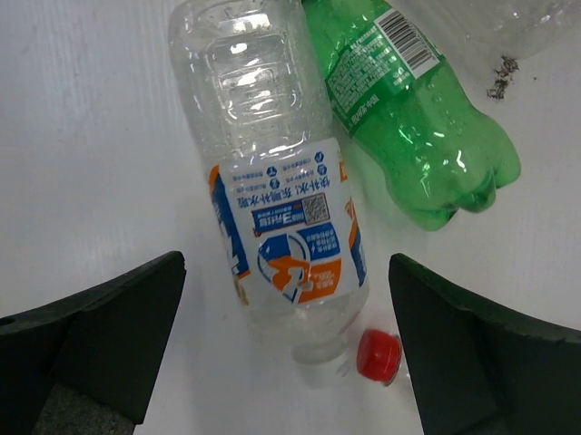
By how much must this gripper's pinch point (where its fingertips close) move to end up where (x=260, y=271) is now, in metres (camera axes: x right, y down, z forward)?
(-0.011, 0.006, 0.008)

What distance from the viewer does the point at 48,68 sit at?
189 millimetres

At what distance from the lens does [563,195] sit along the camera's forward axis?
0.796 feet

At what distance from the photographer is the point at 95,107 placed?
0.195 m

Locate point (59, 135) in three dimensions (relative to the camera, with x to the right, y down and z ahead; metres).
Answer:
(-0.132, -0.044, 0.195)

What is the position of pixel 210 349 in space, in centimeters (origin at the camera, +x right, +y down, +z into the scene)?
(-5.7, 8.7, 22.9)

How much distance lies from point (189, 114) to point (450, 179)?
0.403ft

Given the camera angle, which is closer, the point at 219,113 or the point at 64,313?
the point at 64,313

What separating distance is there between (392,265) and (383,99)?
73 mm

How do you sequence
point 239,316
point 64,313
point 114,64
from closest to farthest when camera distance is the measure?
point 64,313
point 114,64
point 239,316

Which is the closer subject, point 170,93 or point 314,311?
point 314,311

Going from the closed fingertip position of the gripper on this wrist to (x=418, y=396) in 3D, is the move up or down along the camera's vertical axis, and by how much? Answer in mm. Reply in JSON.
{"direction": "down", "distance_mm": 40}

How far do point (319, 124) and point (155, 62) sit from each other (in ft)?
0.351

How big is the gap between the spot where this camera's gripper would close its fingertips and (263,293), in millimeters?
22

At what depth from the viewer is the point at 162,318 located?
0.126 meters

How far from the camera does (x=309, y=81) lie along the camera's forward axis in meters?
0.151

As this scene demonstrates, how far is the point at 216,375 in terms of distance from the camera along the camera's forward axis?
0.233 meters

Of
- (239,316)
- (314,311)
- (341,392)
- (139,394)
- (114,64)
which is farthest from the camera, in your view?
(341,392)

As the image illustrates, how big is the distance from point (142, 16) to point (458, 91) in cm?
16.8

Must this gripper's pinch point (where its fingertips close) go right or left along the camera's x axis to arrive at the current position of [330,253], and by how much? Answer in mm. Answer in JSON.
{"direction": "right", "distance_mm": 20}

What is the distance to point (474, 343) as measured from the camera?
0.251 ft

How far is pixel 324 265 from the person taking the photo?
159mm

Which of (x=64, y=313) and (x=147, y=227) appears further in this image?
(x=147, y=227)

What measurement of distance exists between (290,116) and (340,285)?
7.8 centimetres

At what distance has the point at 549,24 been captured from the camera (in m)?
0.220

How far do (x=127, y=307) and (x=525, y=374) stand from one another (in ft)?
0.319

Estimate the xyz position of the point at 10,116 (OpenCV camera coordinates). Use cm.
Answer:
(-15.6, -5.3, 19.0)
